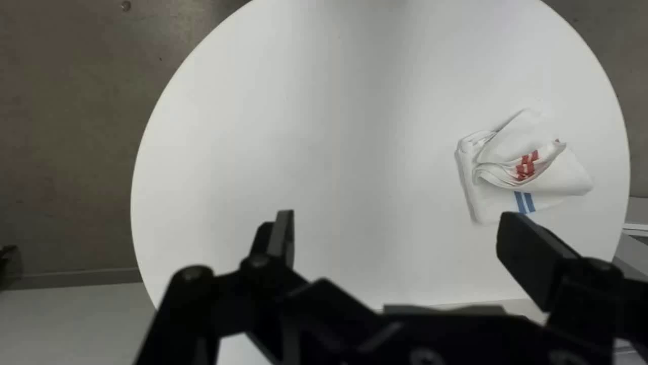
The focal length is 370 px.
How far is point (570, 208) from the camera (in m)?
0.710
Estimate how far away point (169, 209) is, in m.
0.669
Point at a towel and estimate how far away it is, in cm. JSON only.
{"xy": [523, 171], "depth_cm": 57.4}
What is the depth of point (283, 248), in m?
0.126
